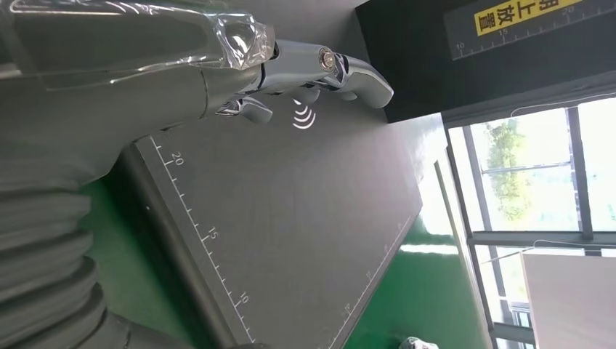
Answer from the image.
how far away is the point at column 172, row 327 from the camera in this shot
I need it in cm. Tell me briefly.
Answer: The z-distance from the camera to the point at column 172, row 327 is 17.4cm.
